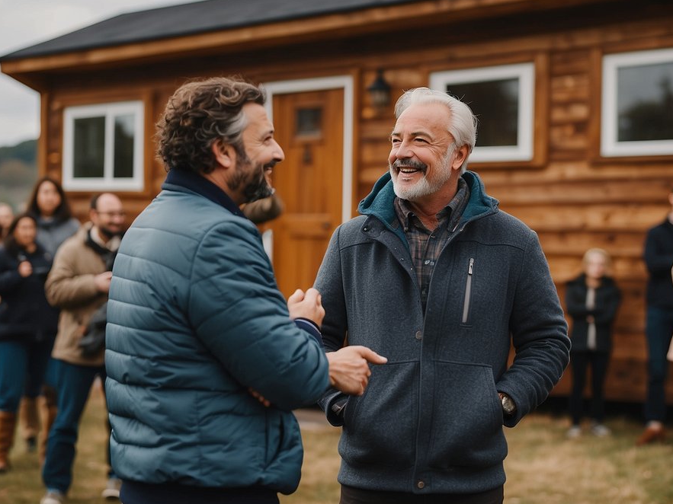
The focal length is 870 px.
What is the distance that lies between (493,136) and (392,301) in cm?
639

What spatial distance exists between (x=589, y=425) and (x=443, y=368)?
233 inches

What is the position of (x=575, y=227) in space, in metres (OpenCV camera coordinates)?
(2.27, -0.24, 8.22)

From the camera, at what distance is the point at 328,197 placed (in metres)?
9.61

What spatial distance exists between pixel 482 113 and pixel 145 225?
22.8 ft

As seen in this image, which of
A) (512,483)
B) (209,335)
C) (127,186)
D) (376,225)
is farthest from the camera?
(127,186)

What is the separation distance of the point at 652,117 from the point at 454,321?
19.7 ft

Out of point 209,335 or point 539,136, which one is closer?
point 209,335

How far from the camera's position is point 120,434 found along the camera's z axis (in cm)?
227

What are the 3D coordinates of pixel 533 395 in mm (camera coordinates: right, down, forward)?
(617, 449, 2696)

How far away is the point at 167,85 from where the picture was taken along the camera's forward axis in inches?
435

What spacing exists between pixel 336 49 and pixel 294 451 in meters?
7.78

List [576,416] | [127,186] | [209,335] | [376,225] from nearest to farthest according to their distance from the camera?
[209,335], [376,225], [576,416], [127,186]

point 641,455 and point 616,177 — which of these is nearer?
point 641,455

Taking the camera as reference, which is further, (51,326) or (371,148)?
(371,148)

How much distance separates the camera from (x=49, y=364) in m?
6.97

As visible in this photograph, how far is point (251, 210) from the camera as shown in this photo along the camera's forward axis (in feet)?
20.5

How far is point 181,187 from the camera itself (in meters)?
2.29

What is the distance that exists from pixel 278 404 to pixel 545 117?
6.76 m

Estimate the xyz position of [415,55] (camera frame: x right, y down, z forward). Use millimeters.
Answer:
(827, -2054, 9074)

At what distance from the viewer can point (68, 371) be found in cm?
571

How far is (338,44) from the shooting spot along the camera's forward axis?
31.3ft

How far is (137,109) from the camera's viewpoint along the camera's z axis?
1132cm
